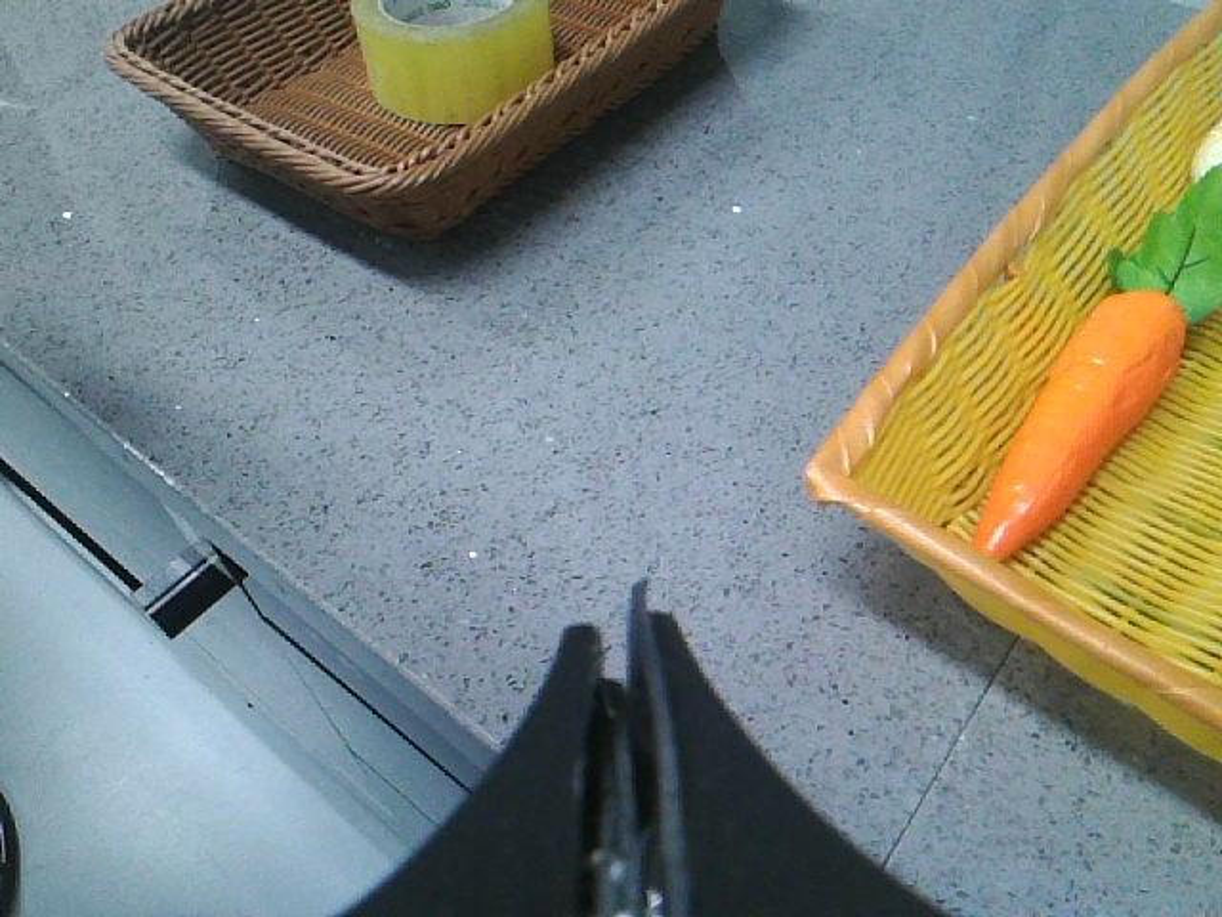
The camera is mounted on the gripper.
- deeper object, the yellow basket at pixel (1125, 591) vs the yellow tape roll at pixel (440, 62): The yellow tape roll.
